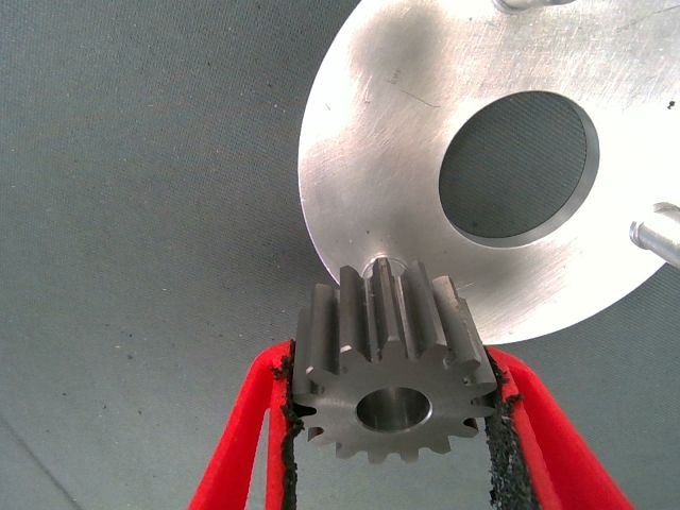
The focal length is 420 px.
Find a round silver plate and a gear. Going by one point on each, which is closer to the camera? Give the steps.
Round silver plate: at (411, 68), depth ~ 11.4 cm
Gear: at (393, 374), depth ~ 7.8 cm
Compare the depths: 7.8 < 11.4
Closer to the camera: gear
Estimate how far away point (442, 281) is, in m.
0.091
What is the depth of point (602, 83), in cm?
11.9
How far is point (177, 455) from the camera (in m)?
0.197
